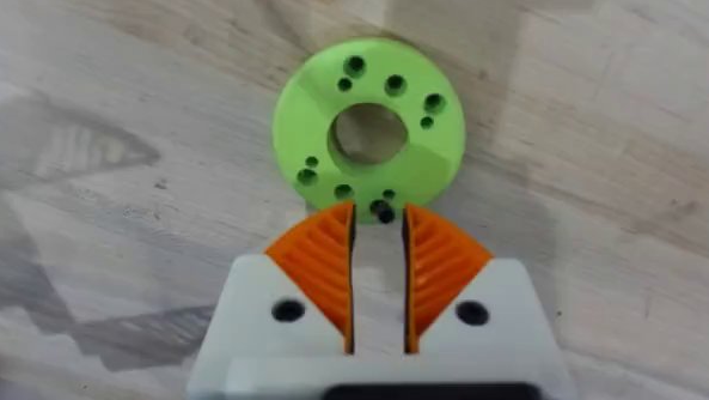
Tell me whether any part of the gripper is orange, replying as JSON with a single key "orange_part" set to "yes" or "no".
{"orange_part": "yes"}
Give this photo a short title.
Gripper Above a Green Ring
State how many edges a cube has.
12 edges
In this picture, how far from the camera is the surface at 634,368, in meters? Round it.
0.28
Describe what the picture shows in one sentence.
A white gripper with orange ridged fingers is positioned over a pale wooden surface, with a small dark piece near its fingertips at the edge of a green ring-shaped disc that has several small holes.
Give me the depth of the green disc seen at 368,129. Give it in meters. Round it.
0.22
